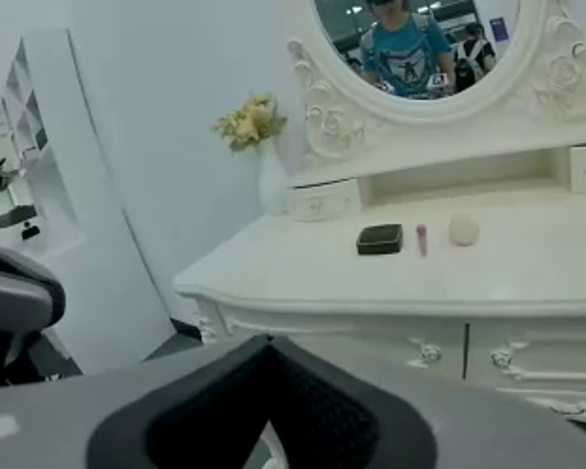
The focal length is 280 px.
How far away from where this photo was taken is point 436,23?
0.483 metres

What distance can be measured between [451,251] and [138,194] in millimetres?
1341

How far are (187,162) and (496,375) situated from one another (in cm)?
105.1

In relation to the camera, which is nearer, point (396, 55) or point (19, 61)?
point (396, 55)

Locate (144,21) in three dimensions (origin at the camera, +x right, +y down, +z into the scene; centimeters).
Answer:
(-55.0, -79.0, 80.4)

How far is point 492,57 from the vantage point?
45.7cm

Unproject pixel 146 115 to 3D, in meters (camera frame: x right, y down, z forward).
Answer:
(-0.599, -0.479, 1.008)

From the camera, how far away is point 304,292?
0.381m

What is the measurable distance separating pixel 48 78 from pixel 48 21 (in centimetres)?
60.6

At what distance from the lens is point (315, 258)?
0.460m

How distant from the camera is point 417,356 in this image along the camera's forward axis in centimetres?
34.9

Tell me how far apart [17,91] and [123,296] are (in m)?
1.352

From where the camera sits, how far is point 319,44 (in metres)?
0.569

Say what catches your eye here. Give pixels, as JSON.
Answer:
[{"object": "oval mirror", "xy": [406, 0]}]

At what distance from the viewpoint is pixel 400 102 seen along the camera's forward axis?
1.820 feet

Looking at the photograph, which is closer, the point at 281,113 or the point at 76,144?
the point at 281,113

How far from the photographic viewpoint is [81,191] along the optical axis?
47.51 inches

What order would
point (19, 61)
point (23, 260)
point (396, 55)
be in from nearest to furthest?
1. point (23, 260)
2. point (396, 55)
3. point (19, 61)
